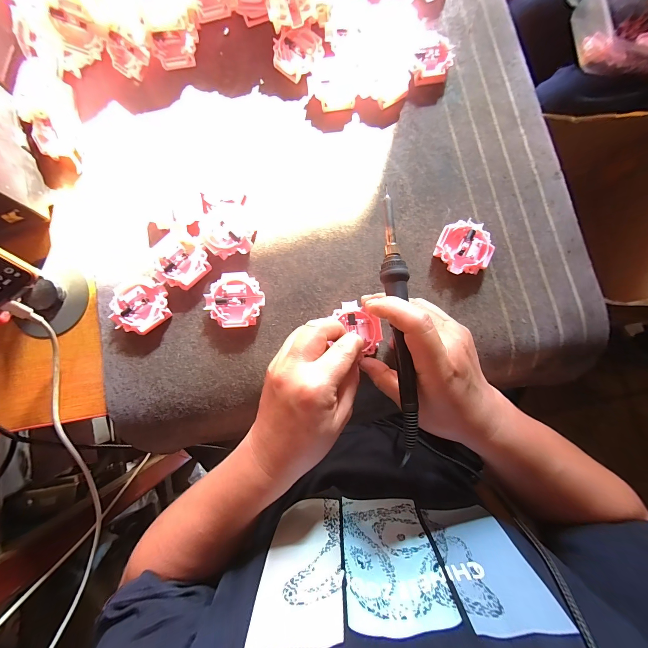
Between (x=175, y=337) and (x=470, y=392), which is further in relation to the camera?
(x=175, y=337)

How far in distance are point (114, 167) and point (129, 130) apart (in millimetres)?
45

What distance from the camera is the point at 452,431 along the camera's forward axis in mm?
221

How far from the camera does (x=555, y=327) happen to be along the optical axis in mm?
272

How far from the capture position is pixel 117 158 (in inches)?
11.70

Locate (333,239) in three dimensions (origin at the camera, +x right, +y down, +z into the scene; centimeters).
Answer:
(0.9, -8.7, 28.3)

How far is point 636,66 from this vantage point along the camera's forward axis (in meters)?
0.50

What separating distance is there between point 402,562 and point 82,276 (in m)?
0.41

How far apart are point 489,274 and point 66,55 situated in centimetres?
50.3

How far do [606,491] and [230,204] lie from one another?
1.461 ft

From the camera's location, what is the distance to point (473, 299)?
275mm

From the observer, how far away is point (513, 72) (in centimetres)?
31.0

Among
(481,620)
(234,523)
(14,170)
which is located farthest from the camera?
(14,170)

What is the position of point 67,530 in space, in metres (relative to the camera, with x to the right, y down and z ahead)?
(-0.359, 0.288, 0.383)

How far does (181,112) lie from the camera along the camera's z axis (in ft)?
1.00

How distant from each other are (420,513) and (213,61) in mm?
545

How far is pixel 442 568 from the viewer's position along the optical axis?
21.1 cm

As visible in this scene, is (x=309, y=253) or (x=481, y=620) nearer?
(x=481, y=620)

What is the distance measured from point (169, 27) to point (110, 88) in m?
0.09

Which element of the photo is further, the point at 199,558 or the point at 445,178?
the point at 445,178

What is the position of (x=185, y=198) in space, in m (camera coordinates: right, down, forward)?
(-0.144, -0.130, 0.283)

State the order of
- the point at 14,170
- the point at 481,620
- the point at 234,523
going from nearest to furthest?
the point at 481,620 → the point at 234,523 → the point at 14,170

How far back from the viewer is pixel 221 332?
27.1cm
